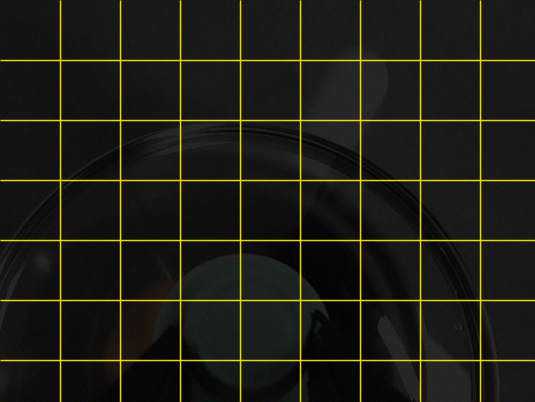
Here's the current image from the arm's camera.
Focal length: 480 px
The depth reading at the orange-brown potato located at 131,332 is 6.9 inches.
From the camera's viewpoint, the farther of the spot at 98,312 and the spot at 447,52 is the spot at 447,52.
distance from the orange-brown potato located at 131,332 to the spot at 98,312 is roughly 0.6 inches
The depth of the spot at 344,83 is 9.4 inches.
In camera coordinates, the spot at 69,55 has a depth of 14.3 inches.
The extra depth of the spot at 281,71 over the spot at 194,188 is 7.8 inches.
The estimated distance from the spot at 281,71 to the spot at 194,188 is 8.8 inches.
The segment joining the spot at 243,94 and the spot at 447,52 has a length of 6.6 inches.
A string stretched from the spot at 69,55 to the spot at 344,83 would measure 9.1 inches.
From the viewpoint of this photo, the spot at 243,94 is 14.5 inches away.
